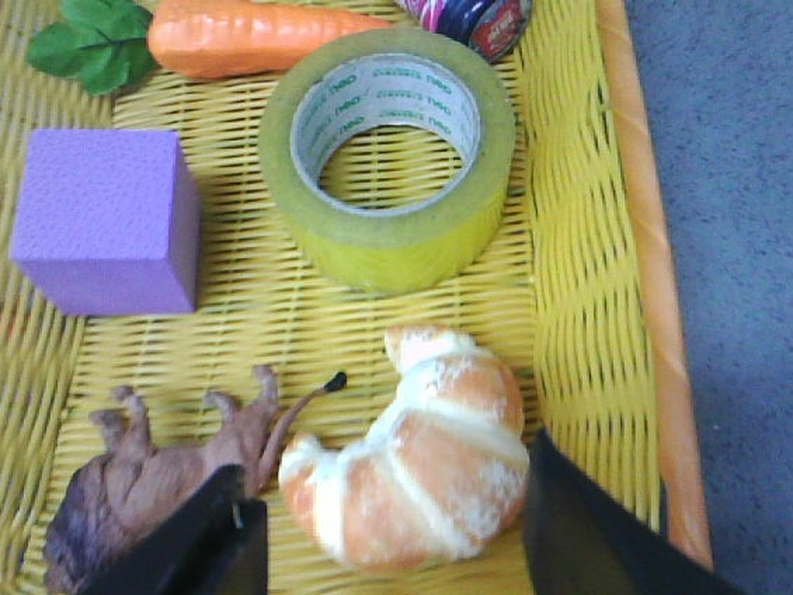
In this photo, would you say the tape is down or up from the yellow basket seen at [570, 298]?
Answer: up
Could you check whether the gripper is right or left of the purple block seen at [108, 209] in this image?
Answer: right
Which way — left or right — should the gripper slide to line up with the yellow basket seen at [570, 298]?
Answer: right
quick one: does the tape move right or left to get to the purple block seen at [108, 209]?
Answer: left
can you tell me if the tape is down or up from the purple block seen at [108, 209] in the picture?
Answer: up
